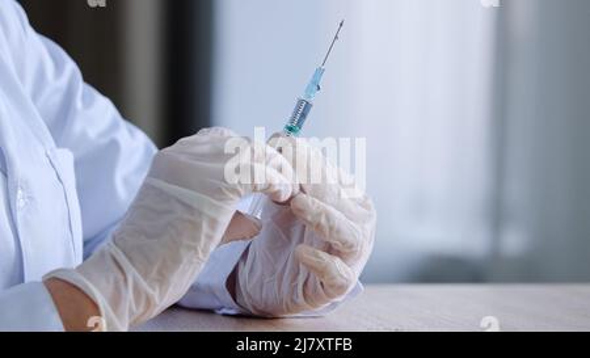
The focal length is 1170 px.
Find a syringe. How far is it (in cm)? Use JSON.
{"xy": [300, 114], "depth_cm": 88.8}
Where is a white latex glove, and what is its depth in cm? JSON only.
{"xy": [172, 228], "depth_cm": 76.2}
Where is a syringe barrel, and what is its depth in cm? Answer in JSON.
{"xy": [298, 117], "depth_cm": 88.6}
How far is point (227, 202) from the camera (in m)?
0.770
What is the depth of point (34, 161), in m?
1.007
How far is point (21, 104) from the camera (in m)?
1.047
